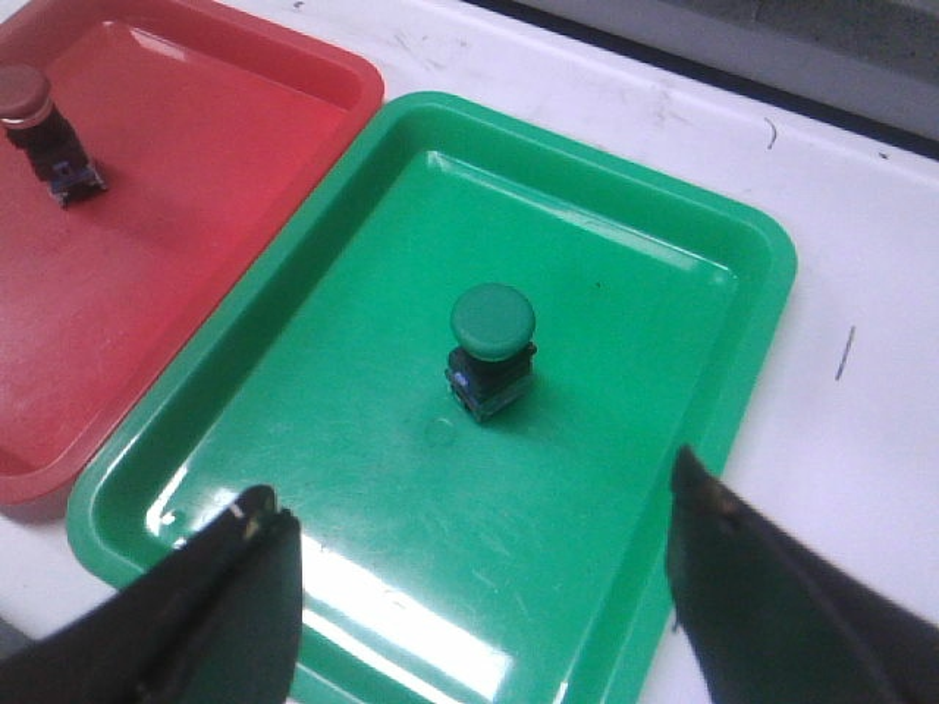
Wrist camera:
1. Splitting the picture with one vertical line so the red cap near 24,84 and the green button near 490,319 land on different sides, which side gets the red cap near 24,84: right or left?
left
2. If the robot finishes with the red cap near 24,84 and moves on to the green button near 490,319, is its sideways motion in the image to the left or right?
right
